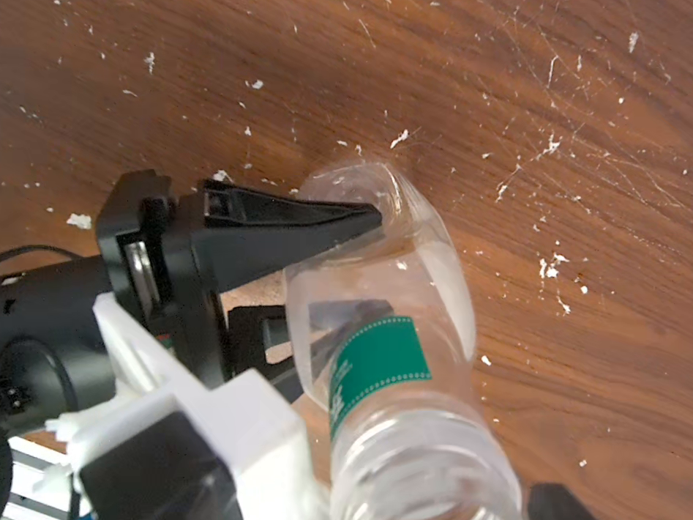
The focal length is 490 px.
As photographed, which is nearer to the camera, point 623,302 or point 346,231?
point 346,231

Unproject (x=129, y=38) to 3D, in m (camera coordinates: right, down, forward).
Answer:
(-0.116, -0.111, 0.259)

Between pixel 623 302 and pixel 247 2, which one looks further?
pixel 623 302

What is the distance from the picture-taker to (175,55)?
263 mm

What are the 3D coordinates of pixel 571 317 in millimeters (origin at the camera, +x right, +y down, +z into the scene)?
(143, 33, 312)

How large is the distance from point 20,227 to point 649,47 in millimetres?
372

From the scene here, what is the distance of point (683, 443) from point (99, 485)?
37.1cm

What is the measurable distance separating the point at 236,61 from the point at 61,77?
0.311 feet

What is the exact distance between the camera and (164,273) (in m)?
0.171

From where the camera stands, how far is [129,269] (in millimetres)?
165

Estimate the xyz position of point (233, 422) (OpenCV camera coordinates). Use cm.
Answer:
(-2.7, 3.6, 12.0)

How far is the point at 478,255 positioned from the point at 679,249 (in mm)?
127

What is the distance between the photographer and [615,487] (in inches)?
13.62

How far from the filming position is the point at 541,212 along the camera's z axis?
294 millimetres

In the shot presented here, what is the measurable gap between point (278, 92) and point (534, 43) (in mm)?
147

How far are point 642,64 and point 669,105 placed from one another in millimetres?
29

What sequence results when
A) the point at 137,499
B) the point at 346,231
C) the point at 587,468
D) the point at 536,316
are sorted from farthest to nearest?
the point at 587,468, the point at 536,316, the point at 346,231, the point at 137,499

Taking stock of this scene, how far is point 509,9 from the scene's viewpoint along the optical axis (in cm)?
26.7

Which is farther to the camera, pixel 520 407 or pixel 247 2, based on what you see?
pixel 520 407

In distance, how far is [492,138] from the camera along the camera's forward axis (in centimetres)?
28.2

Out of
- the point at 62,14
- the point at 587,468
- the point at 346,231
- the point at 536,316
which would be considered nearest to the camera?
the point at 346,231

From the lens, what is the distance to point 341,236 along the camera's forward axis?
18.2 cm

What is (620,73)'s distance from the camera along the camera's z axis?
27.7cm
